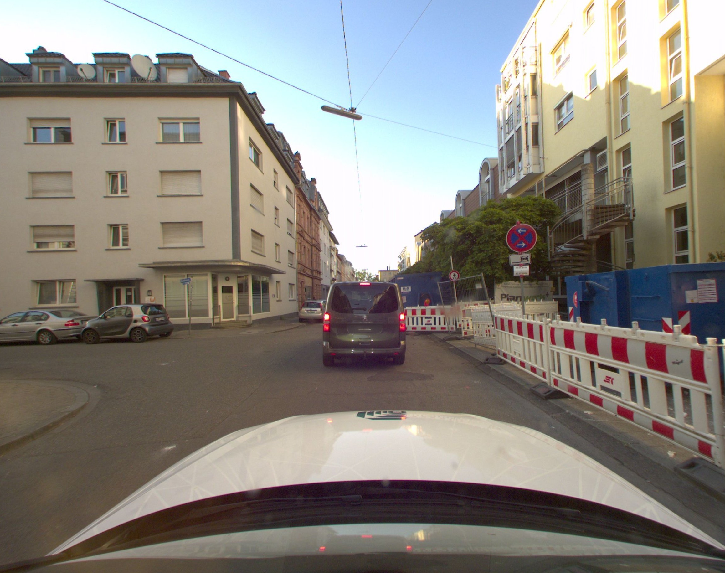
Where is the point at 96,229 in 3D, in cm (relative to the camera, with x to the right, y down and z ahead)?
(-1372, -287, 1656)

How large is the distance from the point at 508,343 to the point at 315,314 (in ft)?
49.7

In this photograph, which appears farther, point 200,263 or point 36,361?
point 200,263

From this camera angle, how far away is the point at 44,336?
12.9 meters

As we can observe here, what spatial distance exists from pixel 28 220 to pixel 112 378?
1613 centimetres

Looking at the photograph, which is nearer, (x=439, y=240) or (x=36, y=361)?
(x=36, y=361)

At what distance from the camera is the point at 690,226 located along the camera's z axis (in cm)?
880

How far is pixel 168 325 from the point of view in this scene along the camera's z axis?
1375cm

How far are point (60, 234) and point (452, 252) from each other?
1996 centimetres

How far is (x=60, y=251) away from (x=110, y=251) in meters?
2.38

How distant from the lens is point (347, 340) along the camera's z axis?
641 cm

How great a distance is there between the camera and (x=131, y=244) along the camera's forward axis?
1653 cm

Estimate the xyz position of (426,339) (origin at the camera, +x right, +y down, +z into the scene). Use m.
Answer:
(2.34, 1.92, 10.90)

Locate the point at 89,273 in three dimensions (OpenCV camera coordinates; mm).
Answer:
(-14088, -638, 16487)

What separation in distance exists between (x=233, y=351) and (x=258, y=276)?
1046cm

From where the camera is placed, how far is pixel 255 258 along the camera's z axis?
18.8 metres

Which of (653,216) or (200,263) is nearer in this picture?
(653,216)

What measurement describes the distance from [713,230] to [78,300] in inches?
1042

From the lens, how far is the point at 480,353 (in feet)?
24.5

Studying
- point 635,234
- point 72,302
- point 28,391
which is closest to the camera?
point 28,391

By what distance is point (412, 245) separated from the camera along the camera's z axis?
6824 centimetres

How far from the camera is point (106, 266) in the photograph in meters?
16.5

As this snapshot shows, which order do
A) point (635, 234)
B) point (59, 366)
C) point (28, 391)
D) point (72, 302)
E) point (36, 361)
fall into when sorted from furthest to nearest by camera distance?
point (72, 302), point (635, 234), point (36, 361), point (59, 366), point (28, 391)
